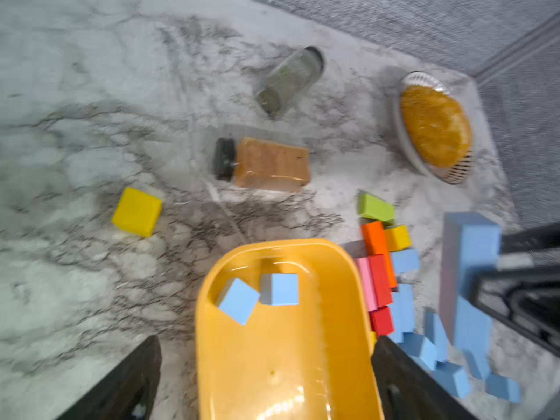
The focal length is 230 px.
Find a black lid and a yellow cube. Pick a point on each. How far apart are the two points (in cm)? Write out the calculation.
Black lid: pixel (224, 152), depth ≈ 22.8 cm
Yellow cube: pixel (138, 210), depth ≈ 19.6 cm
Difference in the image plane ≈ 8.6 cm
Depth difference = 22.8 - 19.6 = 3.2 cm
Straight-line distance = √(difference in the image plane² + depth difference²) = √(8.6² + 3.2²) = 9.2 cm
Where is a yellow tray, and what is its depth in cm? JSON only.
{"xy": [287, 366], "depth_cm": 24.9}
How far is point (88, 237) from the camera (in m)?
0.203
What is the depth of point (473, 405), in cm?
36.4
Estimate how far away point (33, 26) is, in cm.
21.7
